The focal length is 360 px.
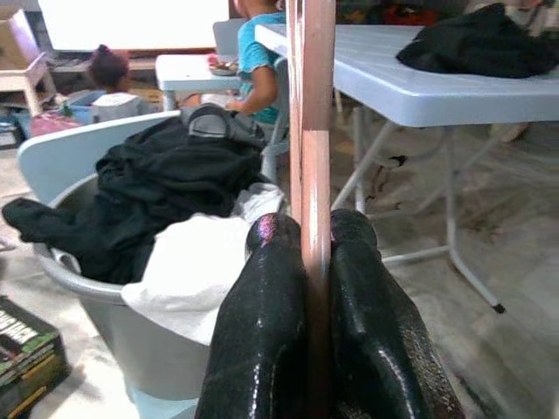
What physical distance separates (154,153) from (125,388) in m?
0.689

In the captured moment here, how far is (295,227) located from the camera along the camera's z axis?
88 mm

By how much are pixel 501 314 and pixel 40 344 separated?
4.110ft

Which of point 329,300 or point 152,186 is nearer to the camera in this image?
point 329,300

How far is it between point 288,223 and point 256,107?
1.130m

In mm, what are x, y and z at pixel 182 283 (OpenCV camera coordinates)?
(-92, 71, 331)

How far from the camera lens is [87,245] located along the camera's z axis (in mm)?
385

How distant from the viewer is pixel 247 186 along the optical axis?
1.527 ft

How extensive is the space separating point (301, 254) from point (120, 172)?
41.5 cm

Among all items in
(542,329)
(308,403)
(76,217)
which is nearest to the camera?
(308,403)

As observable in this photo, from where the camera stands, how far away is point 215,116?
423mm

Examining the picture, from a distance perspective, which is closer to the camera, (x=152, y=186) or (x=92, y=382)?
(x=152, y=186)

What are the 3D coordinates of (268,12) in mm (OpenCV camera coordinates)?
(-44, -665, 1214)

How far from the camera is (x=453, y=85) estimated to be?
1.595ft

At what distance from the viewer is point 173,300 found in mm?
325

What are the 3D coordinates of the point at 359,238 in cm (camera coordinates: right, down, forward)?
(1.8, 0.7, 8.0)

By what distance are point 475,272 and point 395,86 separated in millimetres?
1016

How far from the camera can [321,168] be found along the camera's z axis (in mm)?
83

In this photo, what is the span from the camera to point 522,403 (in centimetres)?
86.6

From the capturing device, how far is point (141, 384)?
53.0cm

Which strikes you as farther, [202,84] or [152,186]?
[202,84]

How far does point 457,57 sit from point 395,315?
2.036 feet

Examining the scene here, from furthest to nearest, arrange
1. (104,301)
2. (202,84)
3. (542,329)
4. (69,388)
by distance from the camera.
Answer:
(202,84), (542,329), (69,388), (104,301)
